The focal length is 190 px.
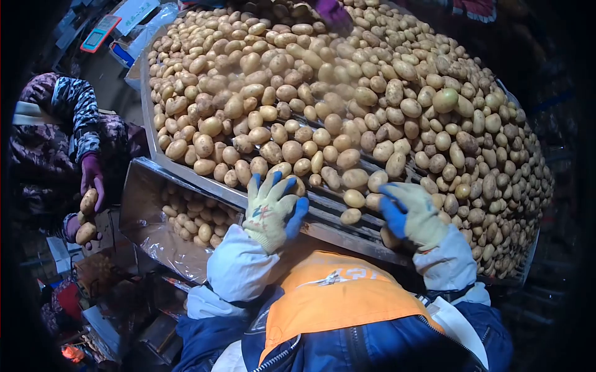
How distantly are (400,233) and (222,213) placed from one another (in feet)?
1.886

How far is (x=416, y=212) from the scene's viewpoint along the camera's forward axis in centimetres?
27.8

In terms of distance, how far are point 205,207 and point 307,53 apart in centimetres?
59.7

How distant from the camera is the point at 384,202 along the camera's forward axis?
1.098 feet

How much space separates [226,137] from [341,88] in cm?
32.8

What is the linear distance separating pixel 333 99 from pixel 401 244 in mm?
397

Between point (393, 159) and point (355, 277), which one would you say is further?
point (393, 159)

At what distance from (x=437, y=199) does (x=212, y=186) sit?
54.0 centimetres

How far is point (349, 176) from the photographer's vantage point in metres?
0.418

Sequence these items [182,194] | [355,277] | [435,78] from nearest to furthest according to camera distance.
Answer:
[355,277], [435,78], [182,194]

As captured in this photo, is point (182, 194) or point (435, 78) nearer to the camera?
point (435, 78)

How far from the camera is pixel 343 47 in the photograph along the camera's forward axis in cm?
42.8

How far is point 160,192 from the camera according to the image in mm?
586

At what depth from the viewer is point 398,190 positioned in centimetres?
31.8

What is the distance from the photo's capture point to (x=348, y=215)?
41.1 centimetres

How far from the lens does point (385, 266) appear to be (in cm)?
40.9

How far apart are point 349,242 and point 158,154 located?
1.718ft

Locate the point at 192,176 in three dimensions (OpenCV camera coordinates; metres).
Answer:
(-0.252, -0.015, 0.402)

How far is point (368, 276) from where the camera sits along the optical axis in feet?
0.942

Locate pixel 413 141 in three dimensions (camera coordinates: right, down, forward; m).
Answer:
(0.312, -0.111, 0.442)

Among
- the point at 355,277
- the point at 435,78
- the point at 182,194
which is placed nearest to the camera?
the point at 355,277

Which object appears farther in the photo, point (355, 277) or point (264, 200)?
point (264, 200)

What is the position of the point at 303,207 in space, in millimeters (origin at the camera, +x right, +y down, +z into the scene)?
(9, 47, 364)
